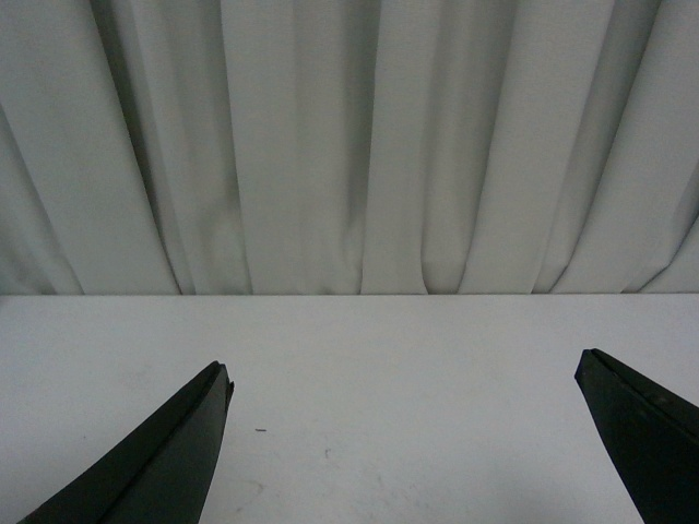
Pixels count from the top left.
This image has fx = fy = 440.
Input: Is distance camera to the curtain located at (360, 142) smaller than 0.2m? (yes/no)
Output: No
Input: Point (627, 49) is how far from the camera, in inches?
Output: The depth is 15.6in.
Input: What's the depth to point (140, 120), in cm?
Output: Point (140, 120) sits about 44.2cm away.
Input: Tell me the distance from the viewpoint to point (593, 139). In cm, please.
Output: Around 44.1cm.
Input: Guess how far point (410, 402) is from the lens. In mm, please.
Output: Close to 419mm.
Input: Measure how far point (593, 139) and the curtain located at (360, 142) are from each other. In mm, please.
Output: Somewhere around 238mm.
